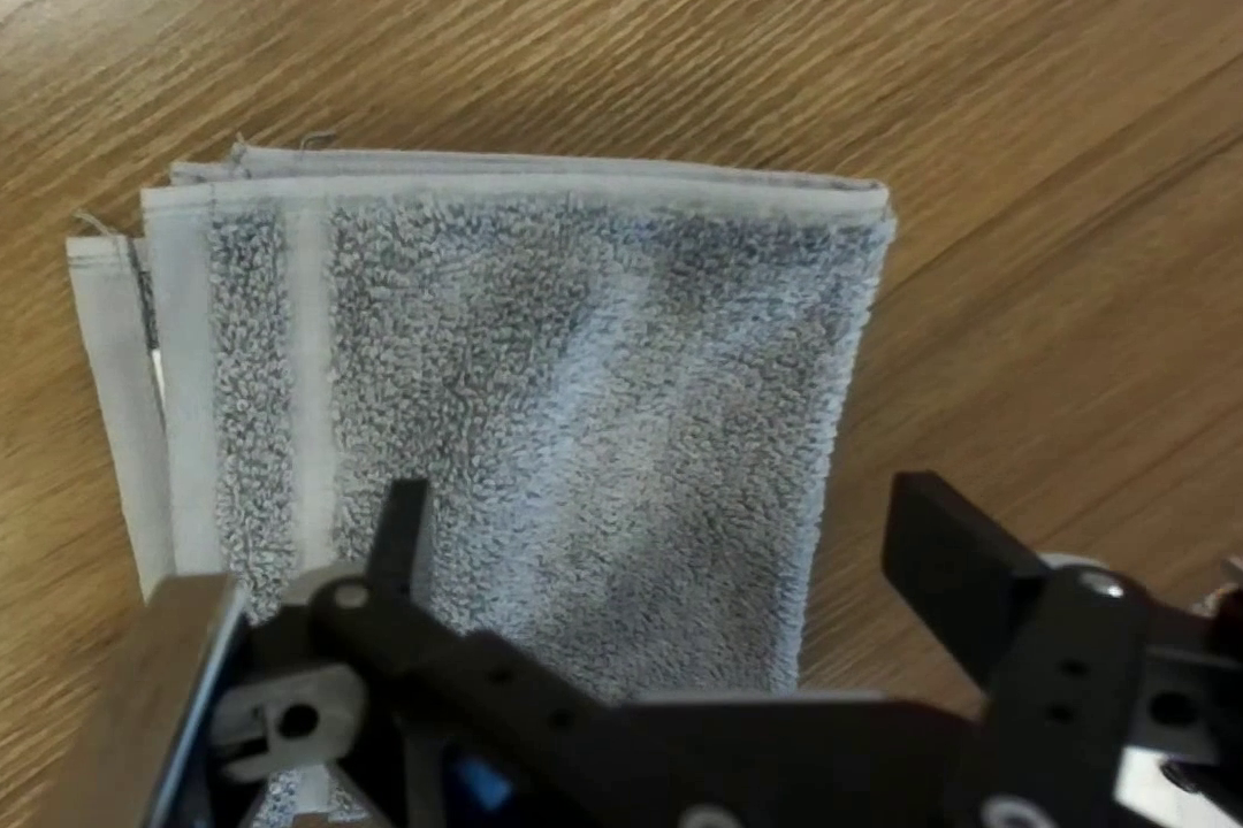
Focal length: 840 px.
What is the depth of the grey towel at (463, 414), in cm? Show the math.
True size ≈ 16.0 cm
Opposite edges: (162, 387), (832, 447)
Apparent size = sqrt((832 - 162)^2 + (447 - 387)^2) = 673 px
Distance from the camera = focal length * true size / apparent size = 840 * 16.0 / 673 = 20.0 cm
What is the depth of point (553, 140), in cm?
20.4
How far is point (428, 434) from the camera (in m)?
0.20
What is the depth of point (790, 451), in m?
0.20
